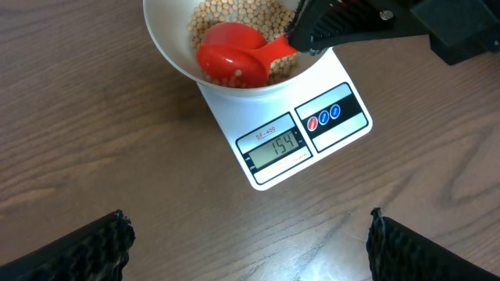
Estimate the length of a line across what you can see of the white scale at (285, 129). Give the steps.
Physical span ≈ 15.0 cm
Edges: (227, 139), (347, 76)
Apparent span = √((347 − 227)² + (139 − 76)²) = 136 px
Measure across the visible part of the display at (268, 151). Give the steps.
Physical span ≈ 5.1 cm
Edges: (252, 160), (295, 138)
Apparent span = √((295 − 252)² + (160 − 138)²) = 48 px
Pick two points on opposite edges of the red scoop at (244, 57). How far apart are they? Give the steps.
Physical span ≈ 3.9 cm
Edges: (239, 78), (253, 29)
Apparent span = √((253 − 239)² + (78 − 29)²) = 51 px
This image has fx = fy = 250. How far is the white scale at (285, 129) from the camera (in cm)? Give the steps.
Distance = focal length × physical span ÷ apparent span = 250 × 15.0 ÷ 136 = 27.6 cm
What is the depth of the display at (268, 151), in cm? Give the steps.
Distance = focal length × physical span ÷ apparent span = 250 × 5.1 ÷ 48 = 26.6 cm
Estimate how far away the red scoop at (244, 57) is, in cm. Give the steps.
Distance = focal length × physical span ÷ apparent span = 250 × 3.9 ÷ 51 = 19.1 cm
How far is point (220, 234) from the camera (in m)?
0.275
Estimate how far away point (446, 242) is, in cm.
27.2
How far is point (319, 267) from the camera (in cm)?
26.9
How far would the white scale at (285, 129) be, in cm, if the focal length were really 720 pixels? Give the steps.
Distance = focal length × physical span ÷ apparent span = 720 × 15.0 ÷ 136 = 79.4 cm
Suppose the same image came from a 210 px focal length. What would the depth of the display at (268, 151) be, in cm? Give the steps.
Distance = focal length × physical span ÷ apparent span = 210 × 5.1 ÷ 48 = 22.3 cm
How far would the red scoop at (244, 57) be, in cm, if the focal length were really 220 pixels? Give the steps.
Distance = focal length × physical span ÷ apparent span = 220 × 3.9 ÷ 51 = 16.8 cm
